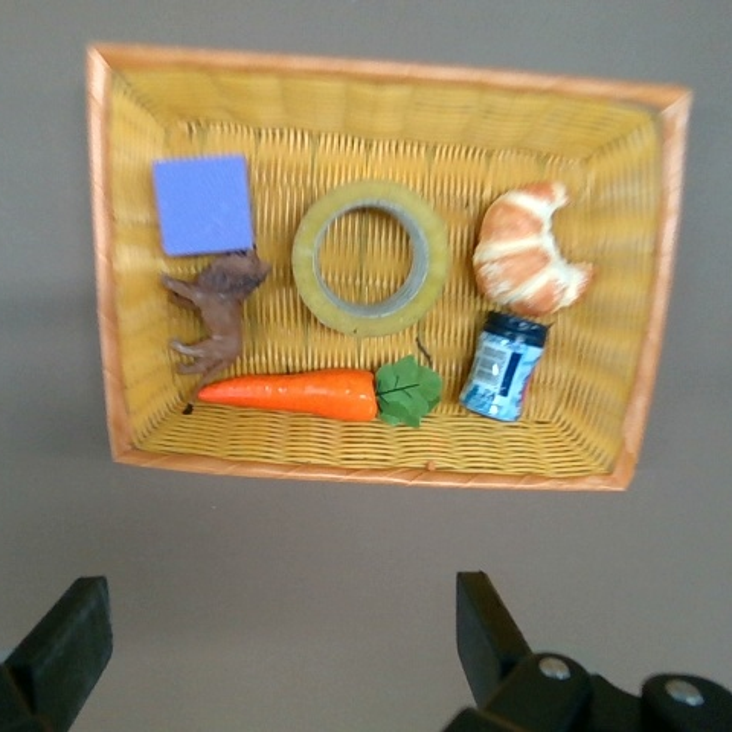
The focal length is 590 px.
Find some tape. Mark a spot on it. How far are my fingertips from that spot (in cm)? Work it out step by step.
Where the fingertips would meet: pixel (284, 583), depth ≈ 16.4 cm
Tape: pixel (389, 316), depth ≈ 42.6 cm
Forward = object depth - fingertip depth = 42.6 - 16.4 = 26.2 cm
Right of the fingertips ≈ 5.8 cm
Down from the fingertips ≈ -9.7 cm
Straight-line distance = √(forward² + right² + down²) = √(26.2² + 5.8² + (-9.7)²) = 28.5 cm
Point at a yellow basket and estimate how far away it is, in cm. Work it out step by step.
Location: (464, 136)
Edges: (97, 254), (668, 291)
Apparent span = √((668 - 97)² + (291 - 254)²) = 572 px
True span ≈ 39.5 cm
Depth = focal length · true span / apparent span = 590 · 39.5 / 572 = 40.7 cm
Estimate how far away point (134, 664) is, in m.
0.532
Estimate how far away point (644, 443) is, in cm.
50.2
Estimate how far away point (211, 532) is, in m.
0.508
